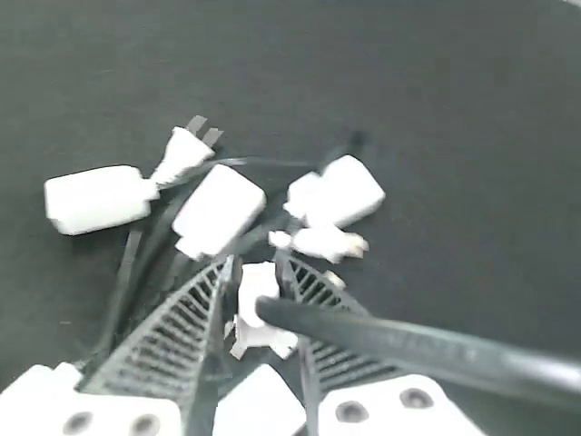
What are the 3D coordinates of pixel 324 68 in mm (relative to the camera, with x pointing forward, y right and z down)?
(308, 29, -107)

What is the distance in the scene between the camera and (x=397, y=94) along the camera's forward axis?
30.2 centimetres

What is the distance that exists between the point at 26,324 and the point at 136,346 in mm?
176

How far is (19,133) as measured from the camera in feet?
0.891

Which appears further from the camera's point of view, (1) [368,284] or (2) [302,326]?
(1) [368,284]

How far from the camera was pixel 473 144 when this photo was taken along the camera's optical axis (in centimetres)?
28.9

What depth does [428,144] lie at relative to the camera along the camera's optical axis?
28.6 centimetres

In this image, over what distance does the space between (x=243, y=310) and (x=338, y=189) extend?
0.463 ft

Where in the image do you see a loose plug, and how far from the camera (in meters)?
[185, 145], 0.262 meters

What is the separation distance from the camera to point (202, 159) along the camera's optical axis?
0.268m

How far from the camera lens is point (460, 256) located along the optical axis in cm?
25.5

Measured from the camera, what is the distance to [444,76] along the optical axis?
0.312 m

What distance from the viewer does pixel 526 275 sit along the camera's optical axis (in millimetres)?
253

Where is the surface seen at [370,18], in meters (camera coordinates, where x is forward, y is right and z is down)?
(0.332, 0.069, -0.155)

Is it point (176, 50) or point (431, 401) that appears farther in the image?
point (176, 50)

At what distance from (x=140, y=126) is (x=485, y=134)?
0.239m

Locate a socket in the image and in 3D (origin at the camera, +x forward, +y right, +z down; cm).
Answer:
(336, 191), at (24.6, 3.1, -1.2)

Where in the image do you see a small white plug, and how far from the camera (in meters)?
[258, 283], 0.125 meters

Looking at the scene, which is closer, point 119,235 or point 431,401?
point 431,401

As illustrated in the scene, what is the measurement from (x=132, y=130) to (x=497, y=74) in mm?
271
